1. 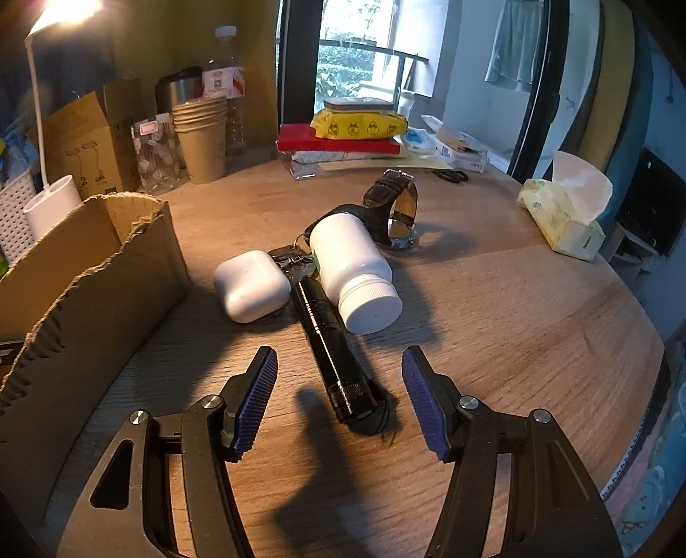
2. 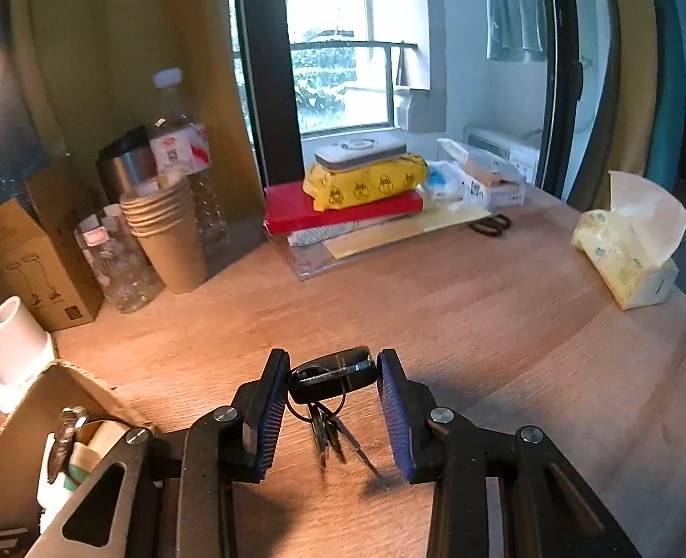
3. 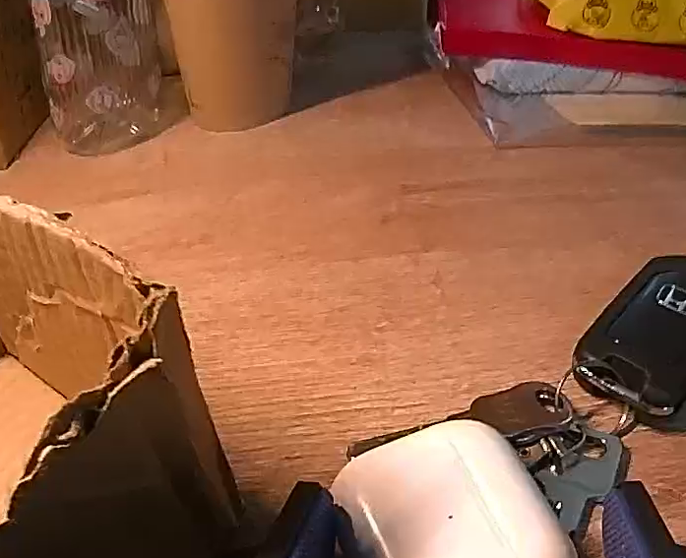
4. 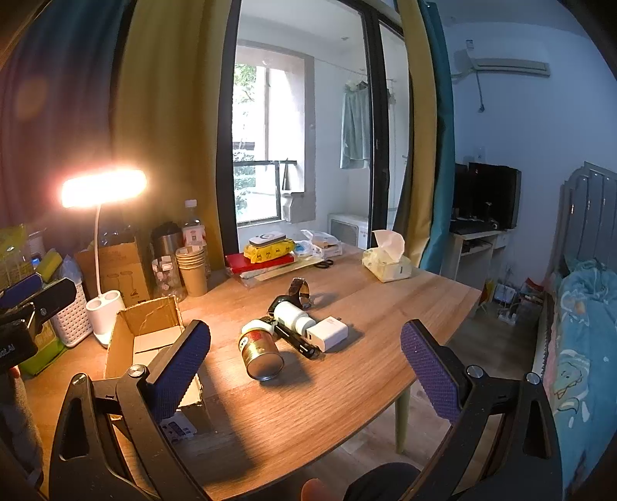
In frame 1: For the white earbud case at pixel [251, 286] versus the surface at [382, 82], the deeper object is the surface at [382, 82].
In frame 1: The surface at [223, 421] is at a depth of 2.7in.
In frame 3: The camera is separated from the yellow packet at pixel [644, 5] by 10.3in.
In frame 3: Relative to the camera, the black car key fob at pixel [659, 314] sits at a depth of 6.2in.
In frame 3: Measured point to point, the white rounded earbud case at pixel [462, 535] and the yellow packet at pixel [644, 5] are 10.9in apart.
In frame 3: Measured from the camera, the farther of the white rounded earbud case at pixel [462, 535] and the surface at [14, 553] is the white rounded earbud case at pixel [462, 535].
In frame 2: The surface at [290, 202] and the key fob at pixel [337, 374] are 10.7in apart.
